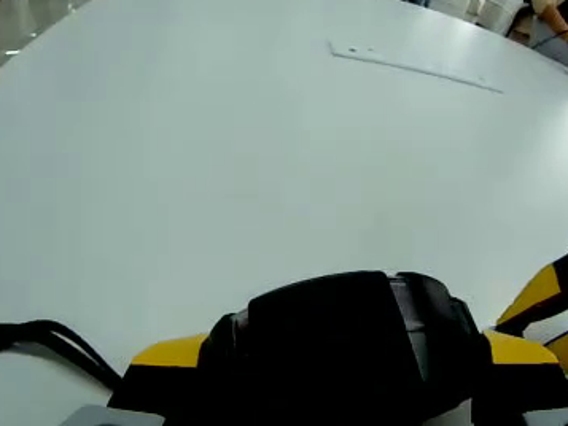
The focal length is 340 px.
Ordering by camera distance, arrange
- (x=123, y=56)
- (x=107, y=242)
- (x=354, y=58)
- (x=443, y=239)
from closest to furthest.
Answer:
(x=107, y=242) → (x=443, y=239) → (x=123, y=56) → (x=354, y=58)

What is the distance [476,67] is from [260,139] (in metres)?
0.514

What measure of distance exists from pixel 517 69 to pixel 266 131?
73.0 centimetres

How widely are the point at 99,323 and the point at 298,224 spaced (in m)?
0.132

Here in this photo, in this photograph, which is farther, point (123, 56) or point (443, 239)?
point (123, 56)

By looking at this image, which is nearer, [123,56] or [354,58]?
[123,56]

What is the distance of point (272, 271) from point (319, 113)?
0.174 meters

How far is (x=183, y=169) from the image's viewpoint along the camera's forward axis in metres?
0.229

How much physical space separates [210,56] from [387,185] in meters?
0.255

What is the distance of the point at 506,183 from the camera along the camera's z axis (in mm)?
274

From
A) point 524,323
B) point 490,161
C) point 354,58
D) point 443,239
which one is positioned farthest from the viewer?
point 354,58

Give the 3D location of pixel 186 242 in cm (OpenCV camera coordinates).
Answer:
(-5.7, 1.7, 19.0)

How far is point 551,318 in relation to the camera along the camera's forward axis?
17.3cm

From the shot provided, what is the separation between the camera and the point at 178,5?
0.495 meters

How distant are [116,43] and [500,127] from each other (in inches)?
20.21

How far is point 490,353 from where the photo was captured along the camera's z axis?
0.082 metres

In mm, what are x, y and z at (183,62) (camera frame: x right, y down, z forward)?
(-118, -162, 340)

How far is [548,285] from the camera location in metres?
0.139

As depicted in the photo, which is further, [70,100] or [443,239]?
[70,100]

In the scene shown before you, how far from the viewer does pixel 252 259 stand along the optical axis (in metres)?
0.188

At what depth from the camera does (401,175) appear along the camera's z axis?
0.258 meters

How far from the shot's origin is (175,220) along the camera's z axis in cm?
19.9

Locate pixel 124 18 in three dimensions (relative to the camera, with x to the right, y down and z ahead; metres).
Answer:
(-0.272, -0.294, 0.431)
